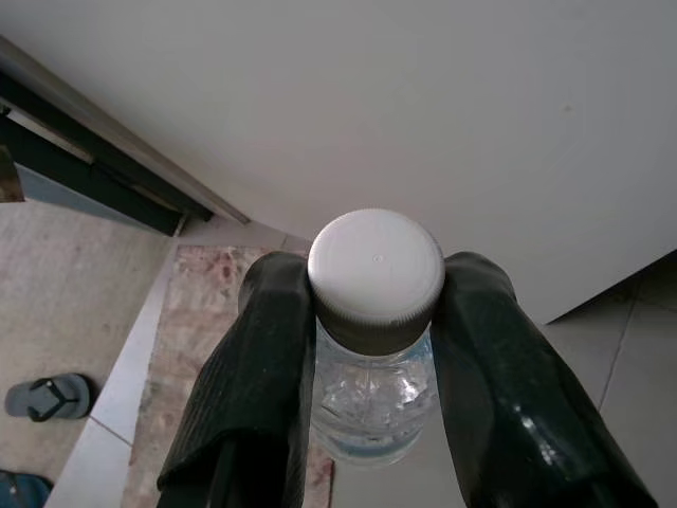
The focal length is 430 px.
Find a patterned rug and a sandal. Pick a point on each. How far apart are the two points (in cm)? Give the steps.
Patterned rug: at (201, 316), depth ~ 88.7 cm
Sandal: at (47, 396), depth ~ 93.2 cm
Difference across the image ~ 40.1 cm
Depth difference = 93.2 - 88.7 = 4.5 cm
Total distance = sqrt(difference across the image**2 + depth difference**2) = sqrt(40.1**2 + 4.5**2) = 40.4 cm
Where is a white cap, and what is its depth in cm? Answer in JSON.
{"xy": [376, 266], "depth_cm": 8.3}
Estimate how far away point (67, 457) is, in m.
0.91
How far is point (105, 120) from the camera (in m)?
0.55
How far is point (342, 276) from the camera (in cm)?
8.2
